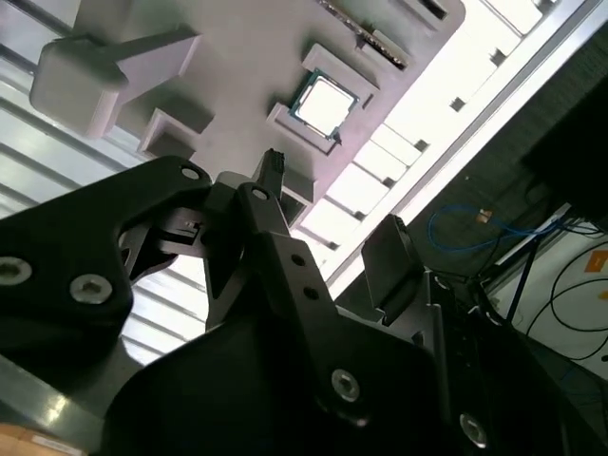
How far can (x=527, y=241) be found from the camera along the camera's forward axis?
1045mm

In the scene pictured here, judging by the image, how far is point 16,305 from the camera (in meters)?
0.06

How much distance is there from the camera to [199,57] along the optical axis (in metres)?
0.27

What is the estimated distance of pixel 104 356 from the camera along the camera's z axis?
64 millimetres

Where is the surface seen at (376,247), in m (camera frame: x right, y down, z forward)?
(0.030, 0.009, 0.153)

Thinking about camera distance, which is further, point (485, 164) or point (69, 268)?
point (485, 164)

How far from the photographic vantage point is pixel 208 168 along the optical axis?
310 mm

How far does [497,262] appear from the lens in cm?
110.0

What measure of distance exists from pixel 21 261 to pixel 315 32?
24.3cm

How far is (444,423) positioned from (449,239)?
1379 mm

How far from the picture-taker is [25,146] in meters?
0.31

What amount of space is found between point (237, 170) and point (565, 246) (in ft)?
4.10

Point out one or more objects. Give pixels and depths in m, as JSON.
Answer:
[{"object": "cpu", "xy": [325, 100], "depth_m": 0.265}]

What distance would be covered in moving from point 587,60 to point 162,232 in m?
1.32

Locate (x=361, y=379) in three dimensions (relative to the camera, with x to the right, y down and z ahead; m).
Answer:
(0.010, 0.027, 0.067)

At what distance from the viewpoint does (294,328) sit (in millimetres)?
72

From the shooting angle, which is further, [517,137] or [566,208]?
[517,137]

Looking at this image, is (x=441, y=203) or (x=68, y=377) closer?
(x=68, y=377)
